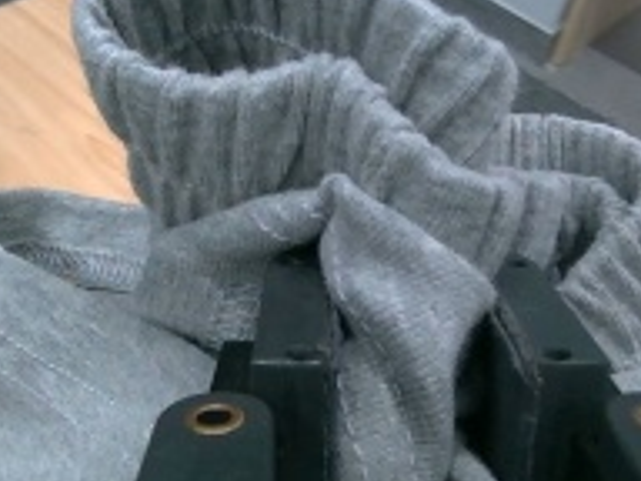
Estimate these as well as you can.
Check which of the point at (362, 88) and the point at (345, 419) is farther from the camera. point at (362, 88)
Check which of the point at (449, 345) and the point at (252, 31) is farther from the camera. point at (252, 31)
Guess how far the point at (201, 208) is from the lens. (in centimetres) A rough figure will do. 12
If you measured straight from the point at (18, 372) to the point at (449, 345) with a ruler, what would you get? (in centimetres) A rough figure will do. 7
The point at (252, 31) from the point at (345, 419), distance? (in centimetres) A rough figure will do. 9
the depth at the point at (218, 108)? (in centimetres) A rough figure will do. 10
